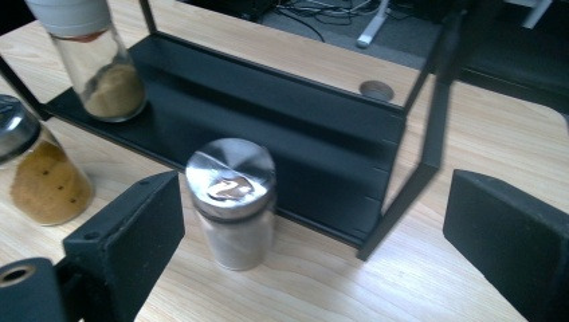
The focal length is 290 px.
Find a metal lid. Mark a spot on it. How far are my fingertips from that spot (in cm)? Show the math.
Where the fingertips would meet: pixel (307, 178), depth ≈ 11.2 cm
Metal lid: pixel (230, 169), depth ≈ 16.9 cm
Forward = object depth - fingertip depth = 16.9 - 11.2 = 5.7 cm
Right of the fingertips ≈ -4.0 cm
Down from the fingertips ≈ -0.1 cm
Straight-line distance = √(forward² + right² + down²) = √(5.7² + (-4.0)² + (-0.1)²) = 7.0 cm
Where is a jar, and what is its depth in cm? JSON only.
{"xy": [75, 20], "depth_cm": 22.8}
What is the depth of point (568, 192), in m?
0.304
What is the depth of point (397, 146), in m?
0.322
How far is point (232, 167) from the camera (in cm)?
17.0
